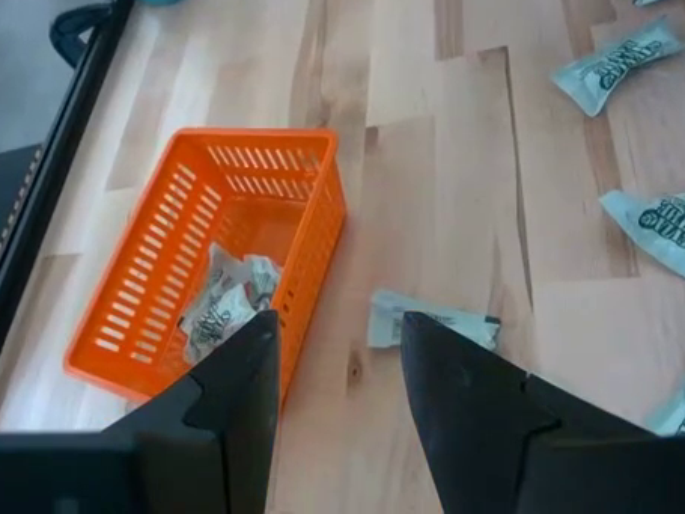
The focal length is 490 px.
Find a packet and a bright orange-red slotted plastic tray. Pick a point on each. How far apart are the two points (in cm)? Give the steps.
Packet: at (589, 77), depth ≈ 25.4 cm
Bright orange-red slotted plastic tray: at (244, 192), depth ≈ 31.6 cm
Offset across the image ≈ 19.5 cm
Depth offset = 31.6 − 25.4 = 6.2 cm
Straight-line distance = √(offset across the image² + depth offset²) = √(19.5² + 6.2²) = 20.5 cm
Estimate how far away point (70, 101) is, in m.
0.445
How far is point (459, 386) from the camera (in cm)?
7.6
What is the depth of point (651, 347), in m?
0.197
